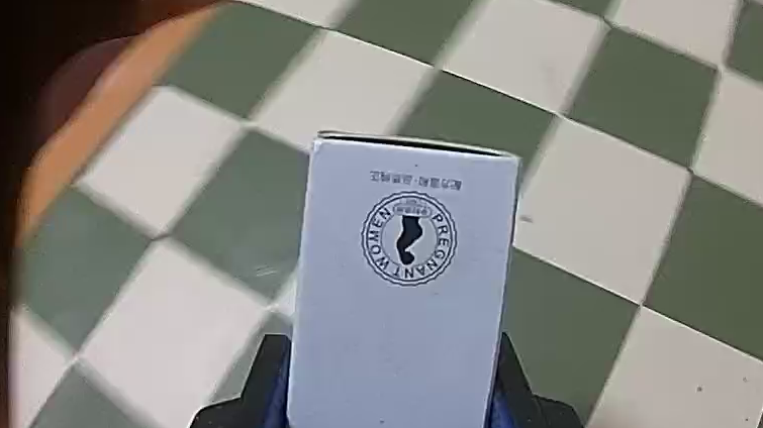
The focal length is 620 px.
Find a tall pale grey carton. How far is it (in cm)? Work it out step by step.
Pixel: (404, 363)
Opposite edges: (287, 391), (487, 413)
Span in the image = √((487 - 287)² + (413 - 391)²) = 201 px
True span ≈ 3.4 cm
Distance from the camera = focal length × true span / span in the image = 620 × 3.4 / 201 = 10.5 cm
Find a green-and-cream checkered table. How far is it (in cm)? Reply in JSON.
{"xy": [682, 151], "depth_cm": 32.1}
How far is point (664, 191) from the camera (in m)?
0.31
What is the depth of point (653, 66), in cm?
35.2
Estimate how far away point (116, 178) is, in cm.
35.3
